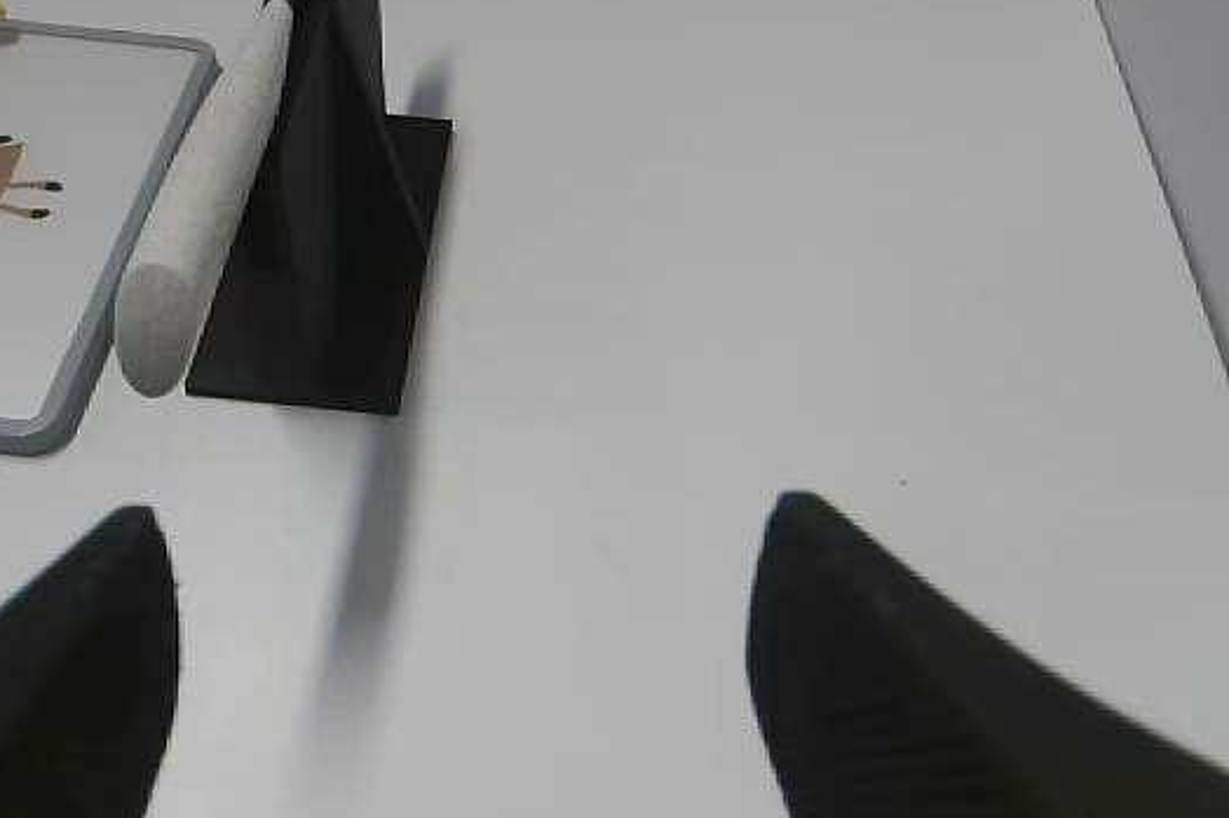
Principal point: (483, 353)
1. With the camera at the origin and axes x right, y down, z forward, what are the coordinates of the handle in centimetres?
(-6.9, -1.5, 25.3)
